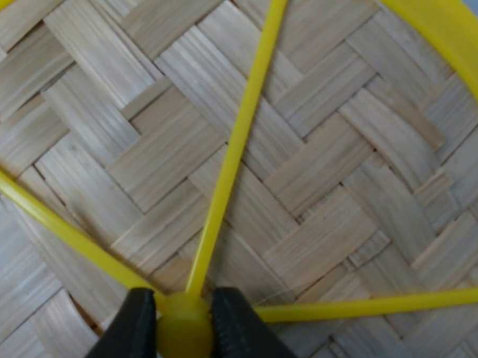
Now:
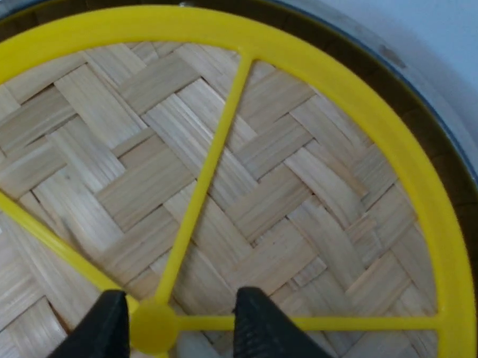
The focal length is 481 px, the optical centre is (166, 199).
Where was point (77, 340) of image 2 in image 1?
on the gripper
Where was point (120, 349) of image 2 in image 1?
on the gripper
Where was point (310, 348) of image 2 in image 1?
on the gripper
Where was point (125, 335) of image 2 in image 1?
on the gripper
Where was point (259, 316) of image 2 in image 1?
on the gripper
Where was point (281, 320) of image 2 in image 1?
on the gripper
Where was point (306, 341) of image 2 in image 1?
on the gripper
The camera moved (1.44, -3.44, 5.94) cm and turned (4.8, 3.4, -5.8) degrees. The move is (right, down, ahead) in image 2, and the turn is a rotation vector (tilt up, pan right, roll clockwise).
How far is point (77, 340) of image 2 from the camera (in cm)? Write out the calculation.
In image 1: it moves with the camera, so can't triangulate
Depth ≈ 8.8 cm
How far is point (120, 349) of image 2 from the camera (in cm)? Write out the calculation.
In image 1: it moves with the camera, so can't triangulate
Depth ≈ 9.9 cm
